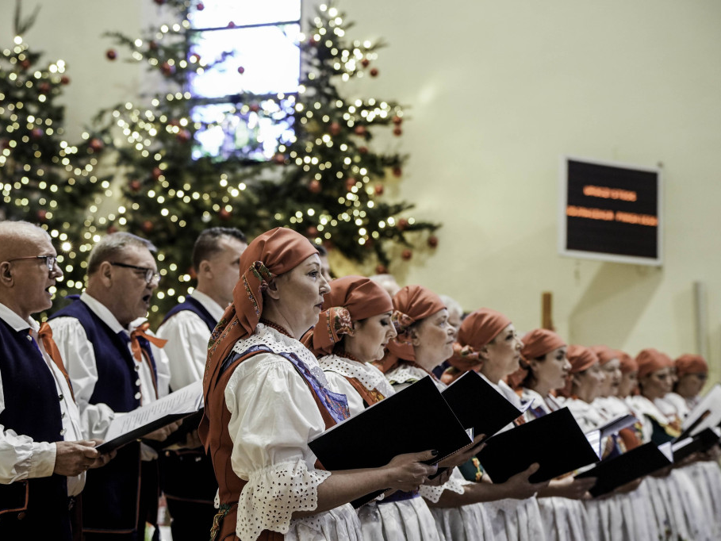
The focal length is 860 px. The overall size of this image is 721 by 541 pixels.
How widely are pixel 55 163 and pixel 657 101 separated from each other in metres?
5.45

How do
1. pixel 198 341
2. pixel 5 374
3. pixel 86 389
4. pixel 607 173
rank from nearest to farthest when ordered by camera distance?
pixel 5 374
pixel 86 389
pixel 198 341
pixel 607 173

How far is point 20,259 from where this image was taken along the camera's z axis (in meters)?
2.73

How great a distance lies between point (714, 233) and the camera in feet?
24.9

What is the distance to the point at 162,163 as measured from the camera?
24.0 feet

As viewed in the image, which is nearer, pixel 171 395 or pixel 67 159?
pixel 171 395

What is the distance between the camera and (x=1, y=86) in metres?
7.70

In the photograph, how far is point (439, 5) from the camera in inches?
316

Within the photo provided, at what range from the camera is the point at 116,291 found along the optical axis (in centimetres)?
328

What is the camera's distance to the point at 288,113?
24.7 feet

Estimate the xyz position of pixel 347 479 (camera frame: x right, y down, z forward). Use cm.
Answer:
(-3, 49, 202)

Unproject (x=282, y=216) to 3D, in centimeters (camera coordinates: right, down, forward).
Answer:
(-65, -45, 715)

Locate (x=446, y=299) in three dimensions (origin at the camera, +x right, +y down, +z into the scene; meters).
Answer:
(0.46, 0.15, 4.56)

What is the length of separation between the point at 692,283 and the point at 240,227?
13.1 feet

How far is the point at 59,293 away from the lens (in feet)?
23.6

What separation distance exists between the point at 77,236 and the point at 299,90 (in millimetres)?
2302

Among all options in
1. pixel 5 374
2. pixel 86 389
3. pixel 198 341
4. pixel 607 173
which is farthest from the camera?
pixel 607 173

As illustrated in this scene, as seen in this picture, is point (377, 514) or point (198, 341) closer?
point (377, 514)

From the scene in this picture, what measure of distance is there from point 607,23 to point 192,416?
627 cm

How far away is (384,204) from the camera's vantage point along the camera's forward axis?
7.49 m

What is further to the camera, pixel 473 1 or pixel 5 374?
pixel 473 1

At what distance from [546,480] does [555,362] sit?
1151 mm

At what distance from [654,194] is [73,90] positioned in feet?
17.9
